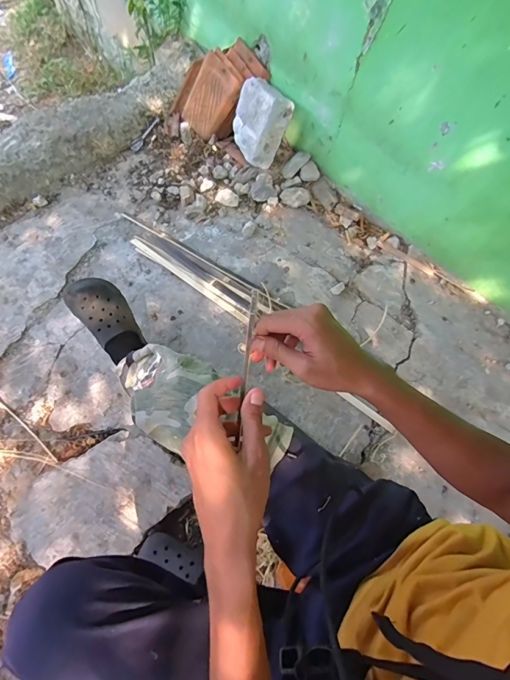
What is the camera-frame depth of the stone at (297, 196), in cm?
131.0
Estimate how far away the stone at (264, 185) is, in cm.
130.8
